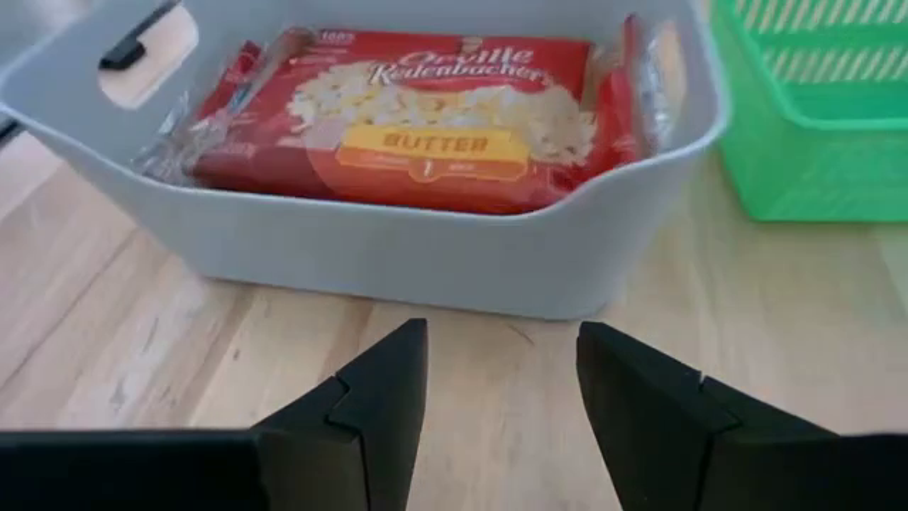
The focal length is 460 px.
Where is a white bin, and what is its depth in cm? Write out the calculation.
Position in the image: (536, 264)
Edge pixels: (67, 159), (698, 159)
Size in the image = 698 - 67 = 631 px
Real size: about 16.6 cm
Depth = focal length * real size / size in the image = 460 * 16.6 / 631 = 12.1 cm
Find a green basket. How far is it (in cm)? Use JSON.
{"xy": [815, 51], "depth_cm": 21.4}
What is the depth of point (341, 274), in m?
0.155
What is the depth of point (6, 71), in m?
0.126
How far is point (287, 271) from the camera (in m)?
0.162
